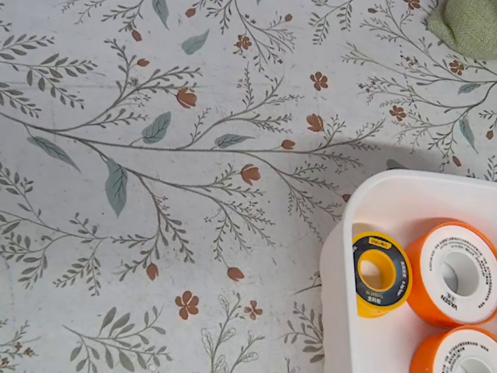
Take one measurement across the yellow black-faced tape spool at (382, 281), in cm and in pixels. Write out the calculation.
Real size ≈ 5.3 cm
Edge pixels: (378, 233), (386, 313)
Size in the image = √((386 - 378)² + (313 - 233)²) = 80 px
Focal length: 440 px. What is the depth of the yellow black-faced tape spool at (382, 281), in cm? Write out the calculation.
Depth = focal length × real size / size in the image = 440 × 5.3 / 80 = 29.1 cm
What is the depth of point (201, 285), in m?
0.299
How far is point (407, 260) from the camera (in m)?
0.315
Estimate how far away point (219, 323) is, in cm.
29.5
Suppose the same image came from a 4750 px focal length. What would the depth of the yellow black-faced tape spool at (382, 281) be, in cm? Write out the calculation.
Depth = focal length × real size / size in the image = 4750 × 5.3 / 80 = 314.7 cm
